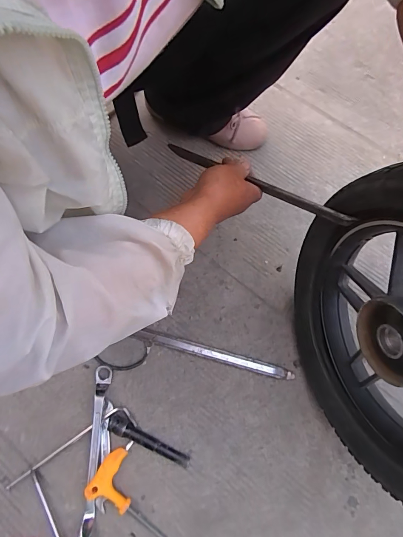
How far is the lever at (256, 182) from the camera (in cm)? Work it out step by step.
Endpoints: (169, 148), (351, 224)
Real size ~ 26.2 cm
Size in the image = sqrt((351 - 169)**2 + (224 - 148)**2) = 197 px
Focal length ~ 330 px
Depth = focal length * real size / size in the image = 330 * 26.2 / 197 = 43.9 cm
